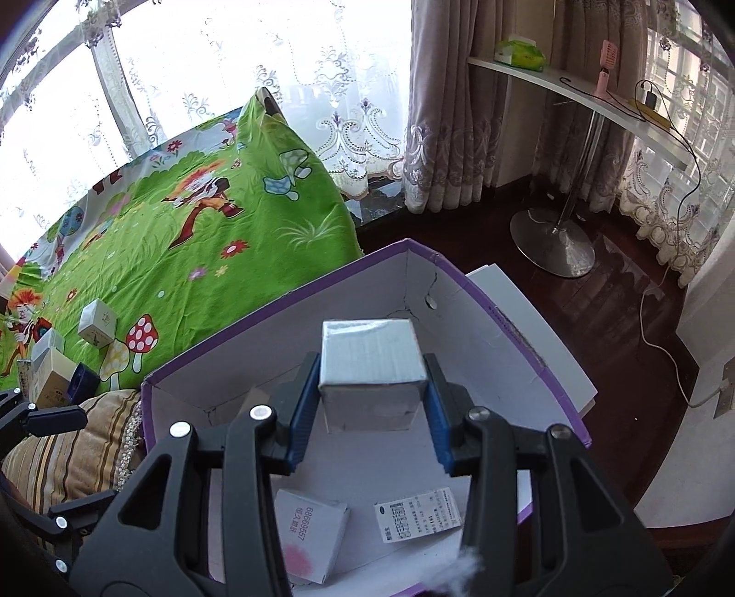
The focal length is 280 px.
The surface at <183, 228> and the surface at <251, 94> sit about 0.505 metres from each other.
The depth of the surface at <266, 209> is 0.310 metres.
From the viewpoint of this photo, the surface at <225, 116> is 0.551 metres away.
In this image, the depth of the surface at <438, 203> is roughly 1.043 metres.
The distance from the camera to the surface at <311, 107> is 0.732 metres.
